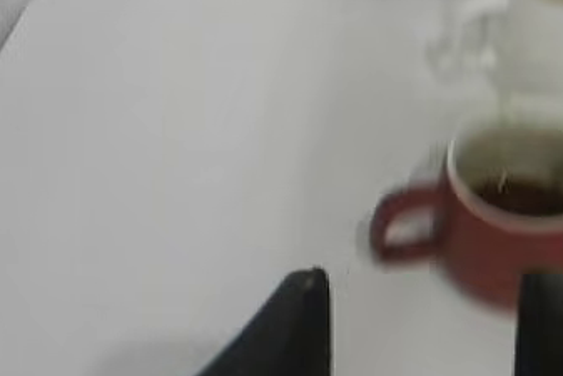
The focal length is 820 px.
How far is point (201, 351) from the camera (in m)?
0.407
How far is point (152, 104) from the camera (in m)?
0.522
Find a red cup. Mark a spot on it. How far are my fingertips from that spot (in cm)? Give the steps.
Where the fingertips would meet: pixel (421, 355), depth ≈ 12.0 cm
Red cup: pixel (520, 203), depth ≈ 43.5 cm
Ahead = object depth - fingertip depth = 43.5 - 12.0 = 31.5 cm
Right of the fingertips ≈ 6.0 cm
Down from the fingertips ≈ 1.3 cm
Distance = √(ahead² + right² + down²) = √(31.5² + 6.0² + 1.3²) = 32.1 cm
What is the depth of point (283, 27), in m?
0.569
